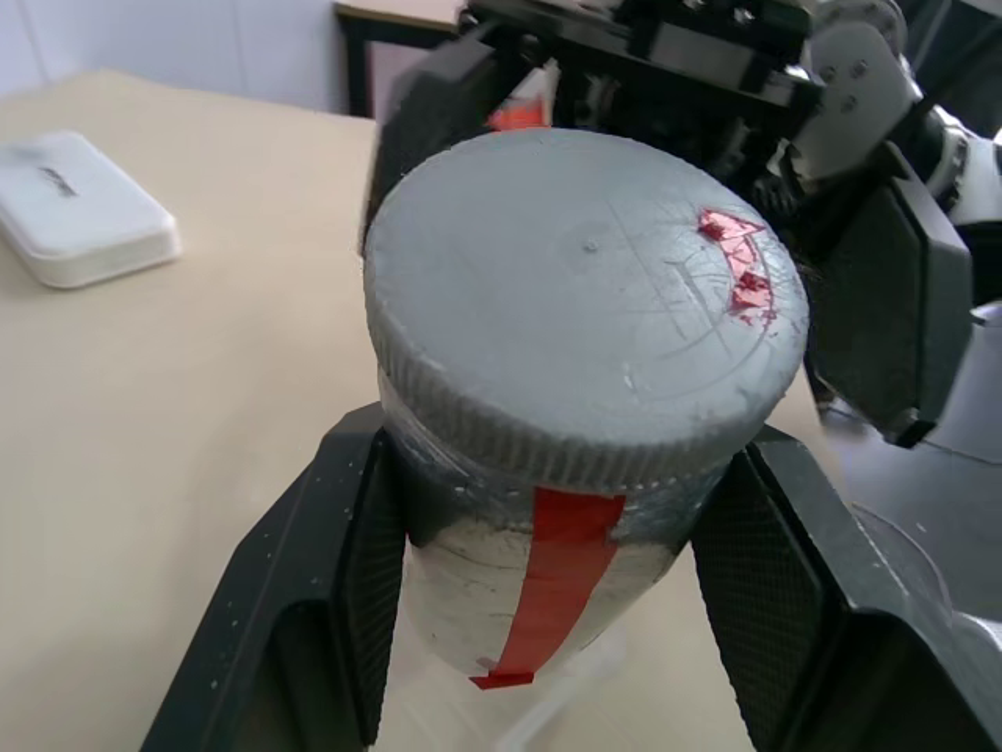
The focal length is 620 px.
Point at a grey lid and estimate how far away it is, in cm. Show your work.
Location: (561, 329)
Opposite edges: (368, 310), (807, 310)
Apparent span = 807 - 368 = 439 px
Real span ≈ 4.6 cm
Distance = focal length · real span / apparent span = 620 · 4.6 / 439 = 6.5 cm
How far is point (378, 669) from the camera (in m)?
0.072
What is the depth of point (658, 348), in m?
0.061
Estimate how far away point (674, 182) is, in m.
0.077
